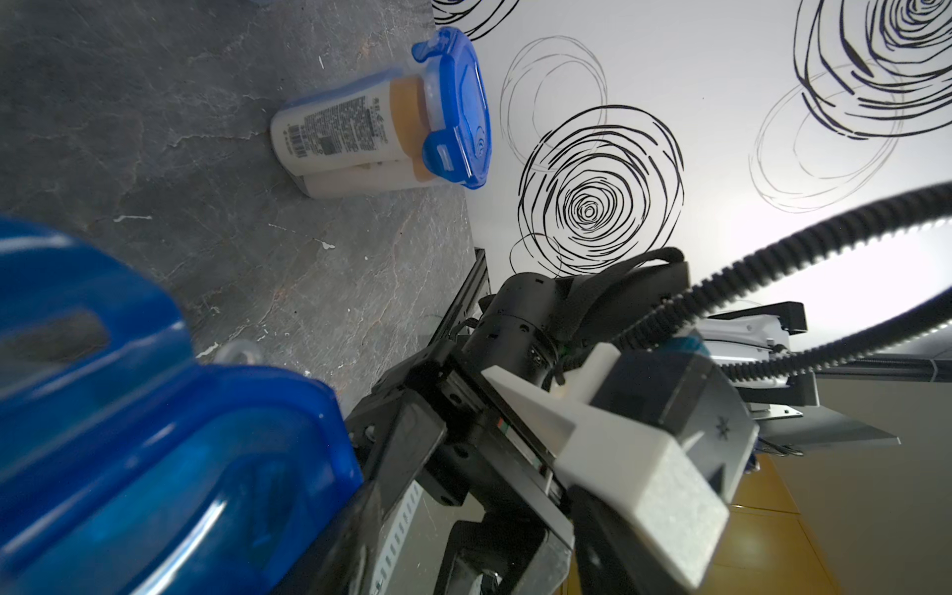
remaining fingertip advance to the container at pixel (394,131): 17 cm
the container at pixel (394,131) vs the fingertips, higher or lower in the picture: higher
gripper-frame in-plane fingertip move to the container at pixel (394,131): left: 5 cm / up: 8 cm
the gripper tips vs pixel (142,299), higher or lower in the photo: lower
